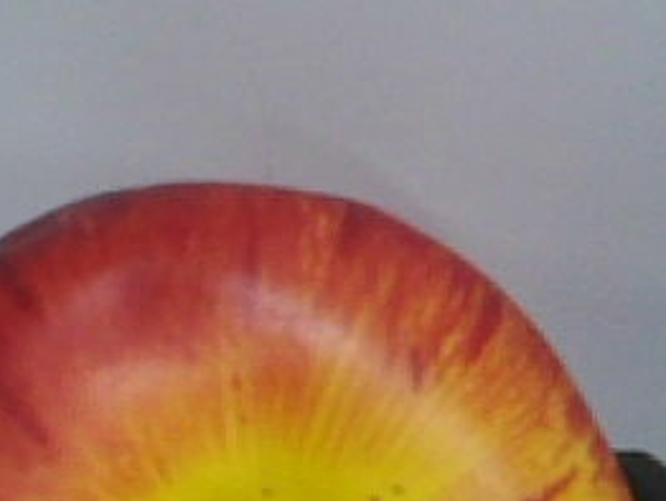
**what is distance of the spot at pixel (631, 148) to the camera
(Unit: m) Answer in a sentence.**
The distance between the lens and the spot at pixel (631, 148) is 0.166 metres.

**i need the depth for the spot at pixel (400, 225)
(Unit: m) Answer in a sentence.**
The spot at pixel (400, 225) lies at roughly 0.108 metres from the camera.

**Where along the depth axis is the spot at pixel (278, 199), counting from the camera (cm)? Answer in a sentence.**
The spot at pixel (278, 199) has a depth from the camera of 10.5 centimetres.

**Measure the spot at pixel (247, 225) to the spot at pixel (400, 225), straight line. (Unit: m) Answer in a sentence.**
The estimated distance from the spot at pixel (400, 225) to the spot at pixel (247, 225) is 0.014 metres.

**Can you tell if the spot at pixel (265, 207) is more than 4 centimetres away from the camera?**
Yes

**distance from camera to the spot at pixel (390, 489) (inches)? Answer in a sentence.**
The z-distance from the camera to the spot at pixel (390, 489) is 3.8 inches.

